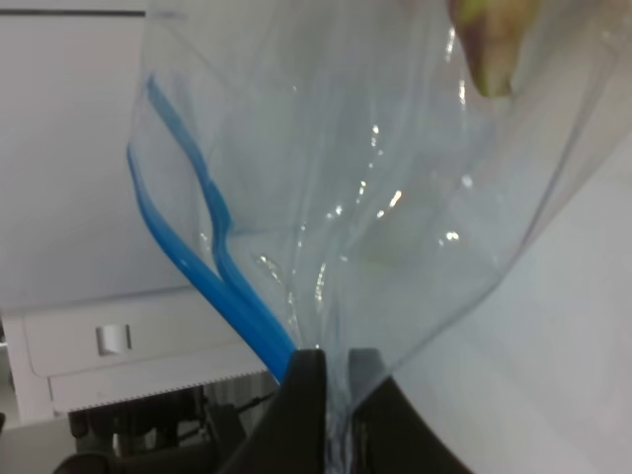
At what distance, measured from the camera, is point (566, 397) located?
0.096m

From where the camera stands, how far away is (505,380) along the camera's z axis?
0.236 m

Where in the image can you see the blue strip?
(212, 277)

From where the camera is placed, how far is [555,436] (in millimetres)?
99
